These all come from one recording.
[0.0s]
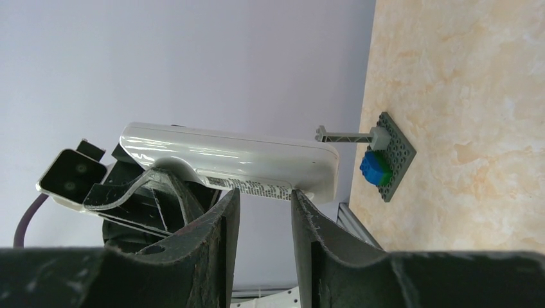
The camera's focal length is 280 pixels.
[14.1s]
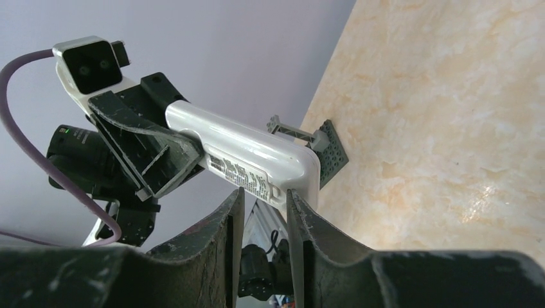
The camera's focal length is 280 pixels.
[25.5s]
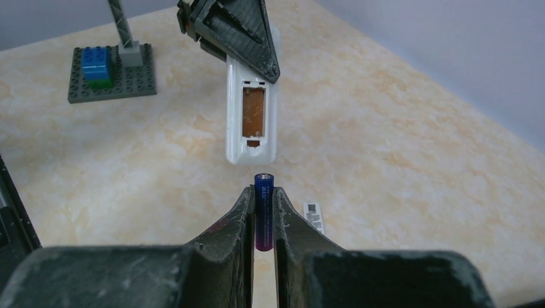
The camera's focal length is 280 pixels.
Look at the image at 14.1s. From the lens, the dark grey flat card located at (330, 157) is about 582 mm away.
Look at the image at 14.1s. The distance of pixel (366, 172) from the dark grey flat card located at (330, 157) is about 101 mm.
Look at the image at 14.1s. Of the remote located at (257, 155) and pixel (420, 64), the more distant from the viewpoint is pixel (420, 64).
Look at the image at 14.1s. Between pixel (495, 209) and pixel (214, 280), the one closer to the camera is pixel (214, 280).
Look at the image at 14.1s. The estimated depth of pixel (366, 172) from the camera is 495 mm.
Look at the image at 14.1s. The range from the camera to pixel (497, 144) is 325 mm.
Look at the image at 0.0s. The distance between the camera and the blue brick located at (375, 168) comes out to 517 mm.
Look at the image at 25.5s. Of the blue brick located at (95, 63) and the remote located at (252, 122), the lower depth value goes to the remote.
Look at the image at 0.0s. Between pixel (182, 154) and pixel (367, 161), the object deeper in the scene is pixel (367, 161).
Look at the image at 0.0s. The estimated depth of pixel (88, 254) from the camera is 34 mm.
